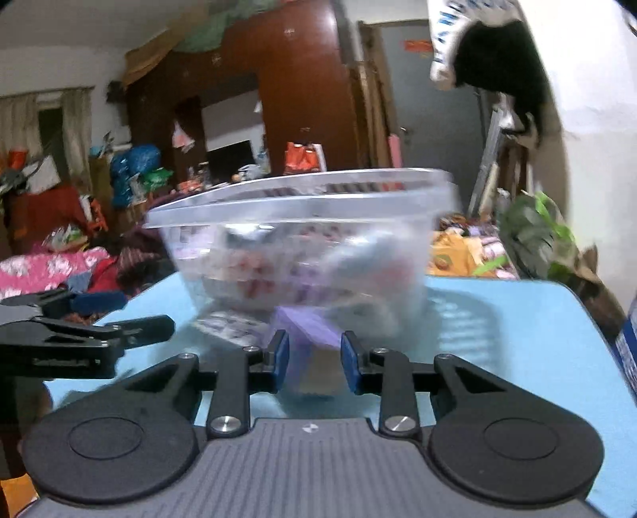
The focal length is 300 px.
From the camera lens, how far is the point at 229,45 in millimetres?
2109

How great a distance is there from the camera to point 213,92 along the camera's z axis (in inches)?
99.24

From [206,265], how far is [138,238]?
3.112 feet

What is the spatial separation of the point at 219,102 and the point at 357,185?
3352 mm

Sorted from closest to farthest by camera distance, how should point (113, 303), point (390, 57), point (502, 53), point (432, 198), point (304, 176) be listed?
point (432, 198) → point (113, 303) → point (304, 176) → point (502, 53) → point (390, 57)

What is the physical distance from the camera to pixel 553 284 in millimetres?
266

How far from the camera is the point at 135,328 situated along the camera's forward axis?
0.523 ft

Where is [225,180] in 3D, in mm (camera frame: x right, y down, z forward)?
(-951, -903, 2941)

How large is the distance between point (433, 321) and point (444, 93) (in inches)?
99.54

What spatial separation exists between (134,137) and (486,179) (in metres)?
3.703

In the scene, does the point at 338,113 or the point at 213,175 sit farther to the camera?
the point at 213,175

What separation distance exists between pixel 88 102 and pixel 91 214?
4.999 ft

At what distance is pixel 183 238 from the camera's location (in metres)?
0.252

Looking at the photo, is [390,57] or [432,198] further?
[390,57]

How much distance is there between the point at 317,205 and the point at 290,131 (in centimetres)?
240.1

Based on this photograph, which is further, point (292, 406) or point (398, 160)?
point (398, 160)

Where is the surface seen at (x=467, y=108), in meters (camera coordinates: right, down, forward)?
(1.291, -1.338, 2.026)

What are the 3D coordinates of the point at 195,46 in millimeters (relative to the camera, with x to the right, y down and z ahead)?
(-1196, -2188, 2170)

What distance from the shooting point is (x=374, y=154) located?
2444mm

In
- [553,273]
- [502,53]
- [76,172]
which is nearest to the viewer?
[553,273]

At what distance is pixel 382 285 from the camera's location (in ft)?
0.647

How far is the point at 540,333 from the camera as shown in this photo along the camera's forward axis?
202mm

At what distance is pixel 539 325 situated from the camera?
21.1 cm
